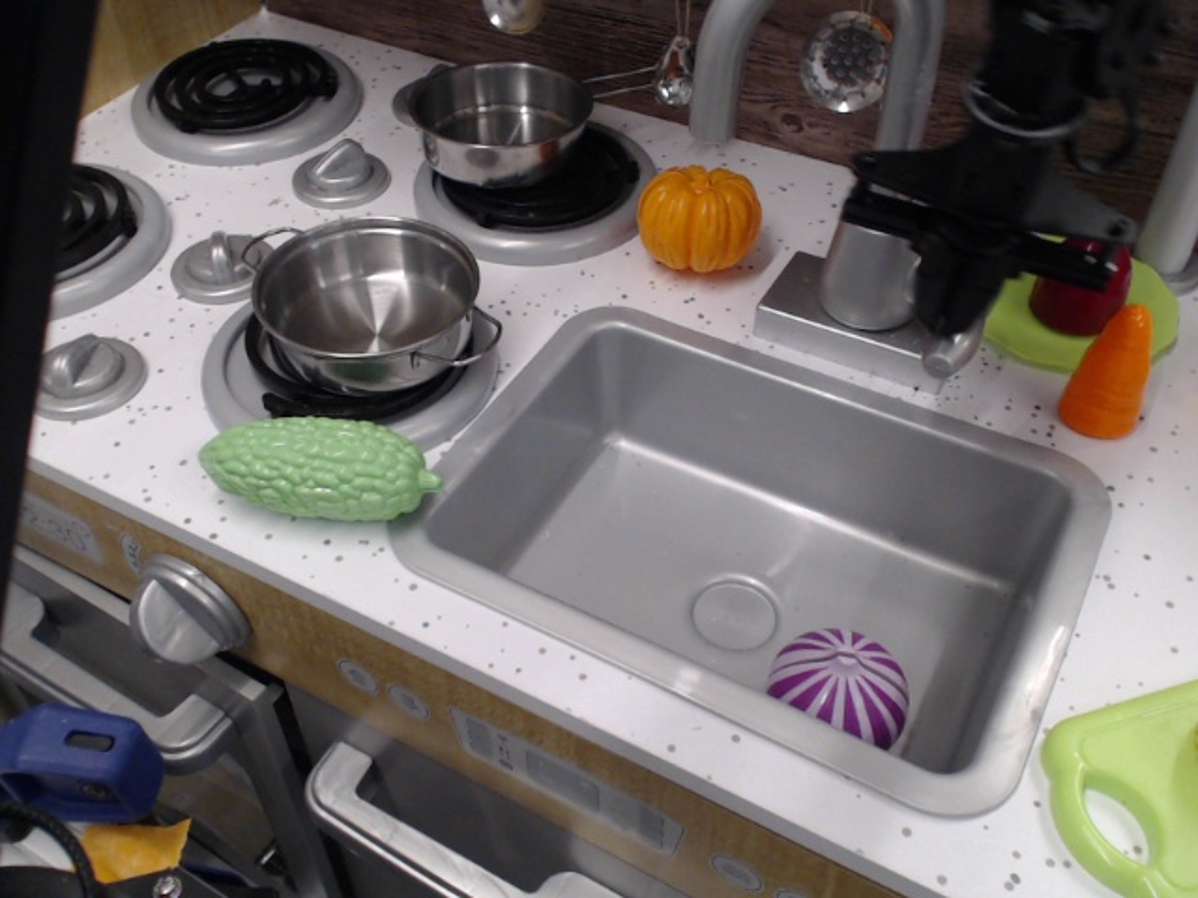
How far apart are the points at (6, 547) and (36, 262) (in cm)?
4.5
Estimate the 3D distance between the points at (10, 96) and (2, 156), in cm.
0.7
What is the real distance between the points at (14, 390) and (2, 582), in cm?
3.3
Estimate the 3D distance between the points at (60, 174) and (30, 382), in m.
0.030
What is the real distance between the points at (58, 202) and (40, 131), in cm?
1.0
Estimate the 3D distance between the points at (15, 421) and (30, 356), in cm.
1.0
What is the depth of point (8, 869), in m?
0.272
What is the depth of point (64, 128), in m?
0.142
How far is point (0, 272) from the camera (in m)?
0.145
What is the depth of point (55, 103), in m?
0.139
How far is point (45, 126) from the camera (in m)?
0.140
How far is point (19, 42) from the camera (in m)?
0.133
